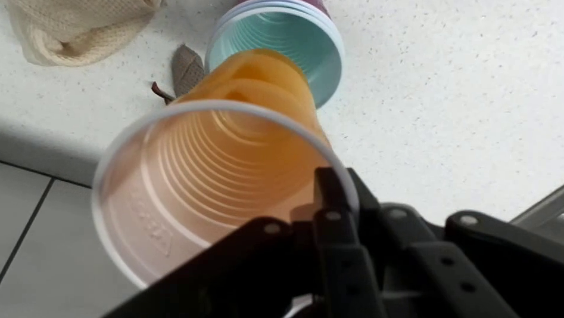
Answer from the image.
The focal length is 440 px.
- Compute the norm of the vector from pixel column 451, row 99 to pixel column 238, row 167. Answer in centimeters. Leave out the unit.
= 30.2
- Length of the straight line joining pixel column 55, row 217 and pixel column 52, row 90 (centimeters)? Leave out the unit.
= 18.2
- depth from camera for pixel column 238, row 167
Answer in centimeters. Leave out the unit.
= 22.8
- Looking at this photo, is pixel column 55, row 217 farther from the camera than pixel column 130, row 81? (Y/N)
= Y.
